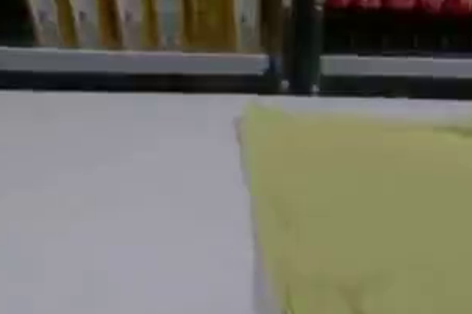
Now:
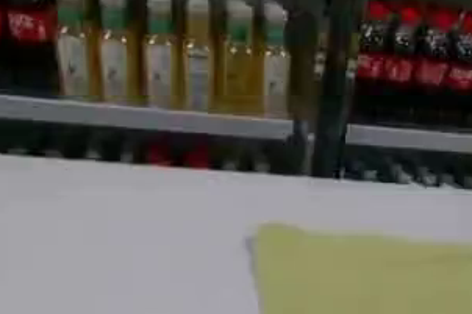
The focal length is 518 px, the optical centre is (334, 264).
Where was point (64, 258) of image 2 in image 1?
[47, 168]
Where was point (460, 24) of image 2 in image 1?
out of view
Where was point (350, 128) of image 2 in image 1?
[325, 60]
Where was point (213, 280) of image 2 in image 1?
[183, 180]
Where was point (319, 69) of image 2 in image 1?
[288, 1]
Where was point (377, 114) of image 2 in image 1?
[351, 43]
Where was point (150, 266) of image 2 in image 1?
[126, 171]
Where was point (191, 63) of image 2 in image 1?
[160, 1]
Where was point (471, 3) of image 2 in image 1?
out of view
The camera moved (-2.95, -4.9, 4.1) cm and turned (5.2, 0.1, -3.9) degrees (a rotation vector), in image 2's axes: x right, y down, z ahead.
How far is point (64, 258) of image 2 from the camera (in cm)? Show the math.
In image 1: (47, 168)
Lens distortion: small
With the camera's turn undone = (47, 168) rotated by (-5.2, -0.1, 3.9) degrees = (55, 197)
Disparity in y = 197 − 258 = -61 px
Pixels from centre = 197 − 264 = -67 px
Depth = (focal length × move down − pixels from centre × move ahead) ÷ disparity = (518 × (-4.9) − (-67) × 4.1) ÷ (-61) = (-2538.2 − (-274.7)) ÷ (-61) = -2263.5 ÷ (-61) = 37.1 cm
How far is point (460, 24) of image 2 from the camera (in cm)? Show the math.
In image 1: out of view, so can't triangulate
Estimated depth ≈ 107.6 cm
